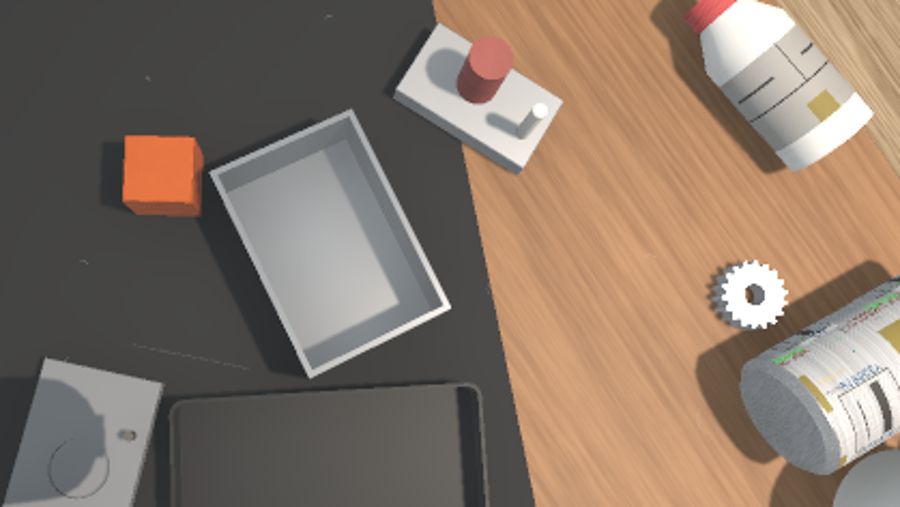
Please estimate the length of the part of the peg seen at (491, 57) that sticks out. 36 millimetres
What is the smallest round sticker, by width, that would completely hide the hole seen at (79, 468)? 29 millimetres
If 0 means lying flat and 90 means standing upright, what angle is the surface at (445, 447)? 0°
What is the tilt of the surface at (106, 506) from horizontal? 0°
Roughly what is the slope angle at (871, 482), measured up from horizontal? 90°
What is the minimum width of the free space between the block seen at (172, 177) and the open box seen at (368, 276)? 9 millimetres
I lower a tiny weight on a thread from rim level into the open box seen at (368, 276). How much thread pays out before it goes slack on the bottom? 37 millimetres
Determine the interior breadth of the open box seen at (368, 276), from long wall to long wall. 70 millimetres
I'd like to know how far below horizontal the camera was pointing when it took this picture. 77°
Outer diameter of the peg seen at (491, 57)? 23 millimetres
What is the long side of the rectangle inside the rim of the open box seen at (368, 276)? 104 millimetres
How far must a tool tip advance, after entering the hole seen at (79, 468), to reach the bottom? 3 millimetres
